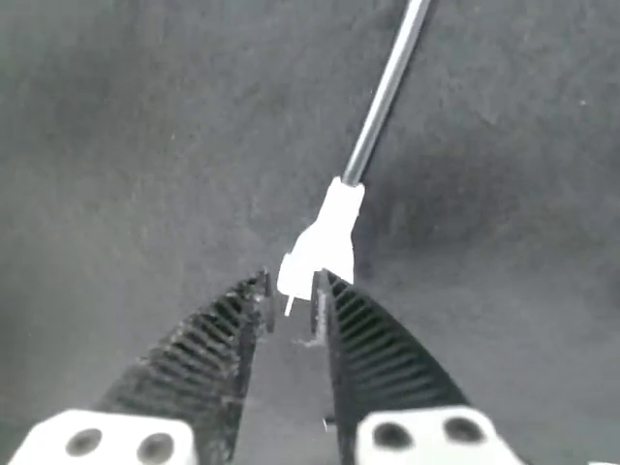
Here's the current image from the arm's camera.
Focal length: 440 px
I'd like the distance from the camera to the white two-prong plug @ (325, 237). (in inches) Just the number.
6
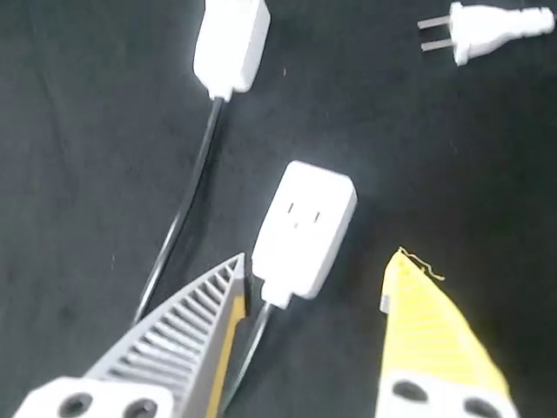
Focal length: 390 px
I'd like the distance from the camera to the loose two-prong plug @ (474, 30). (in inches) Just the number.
8
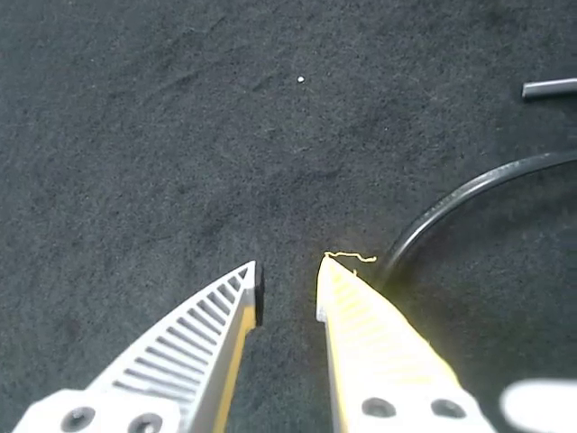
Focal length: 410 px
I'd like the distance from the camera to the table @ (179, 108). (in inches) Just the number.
7
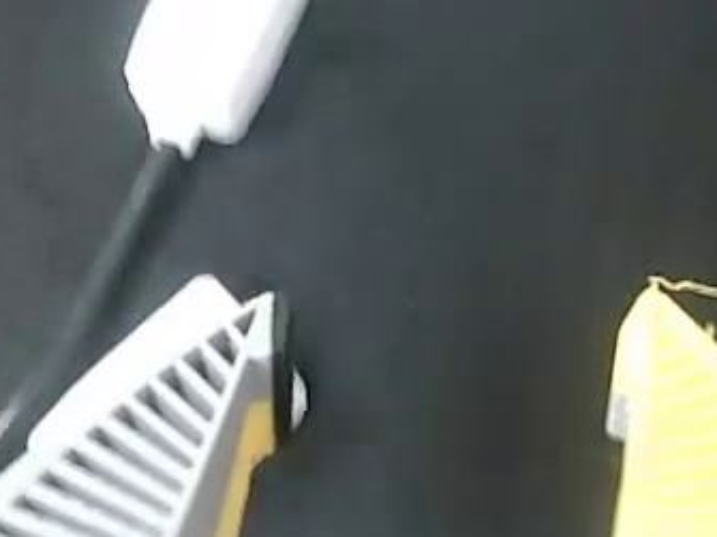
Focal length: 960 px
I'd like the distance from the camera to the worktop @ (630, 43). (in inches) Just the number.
9
